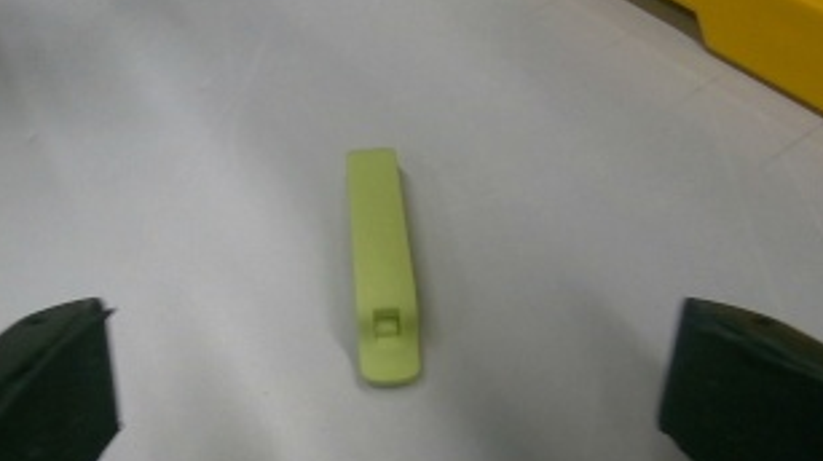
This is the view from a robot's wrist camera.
the clip at column 384, row 264, width
Measure in mm. A rough figure will do. Reply in plain English.
13mm or so.
Estimate depth: the clip at column 384, row 264. Measure in mm. A rough figure will do. Reply in plain English.
The clip at column 384, row 264 sits about 132mm away.
